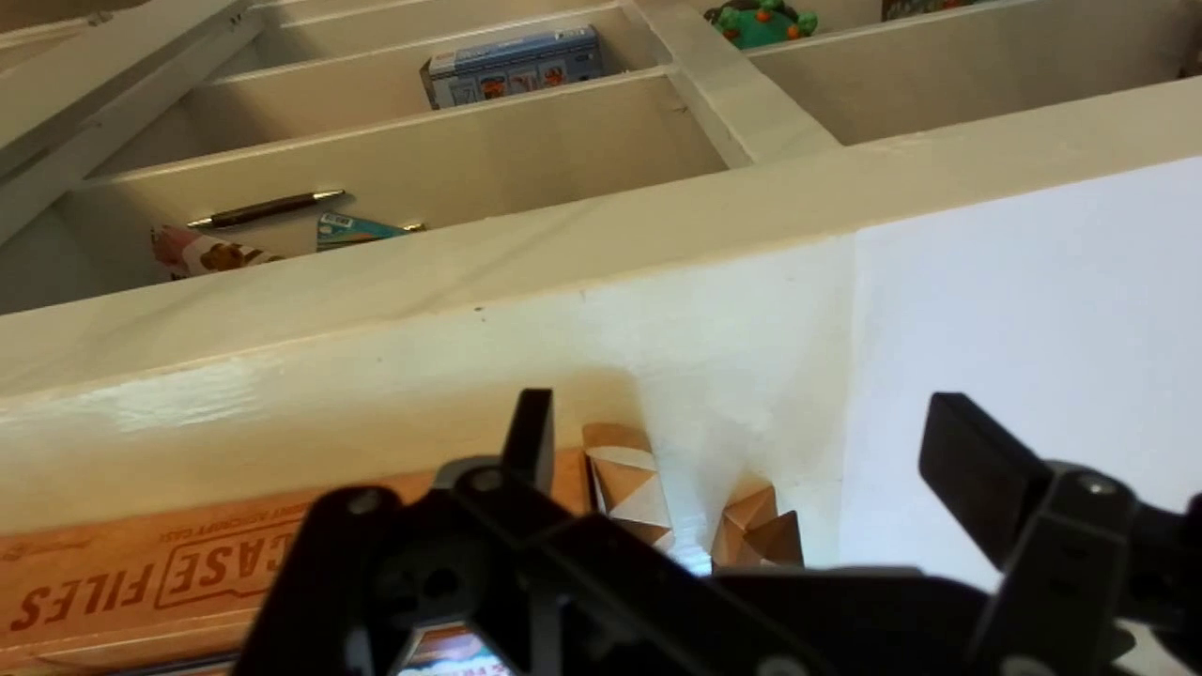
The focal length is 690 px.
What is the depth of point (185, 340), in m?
0.238
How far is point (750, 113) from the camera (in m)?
0.394
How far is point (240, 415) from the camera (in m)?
0.241
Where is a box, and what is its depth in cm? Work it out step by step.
Position in the image: (536, 62)
Endpoints: (424, 84), (598, 49)
Size in pixels = sqrt((598 - 424)**2 + (84 - 49)**2) = 177 px
Actual size ~ 19.5 cm
Distance = focal length * actual size / size in pixels = 690 * 19.5 / 177 = 76.0 cm
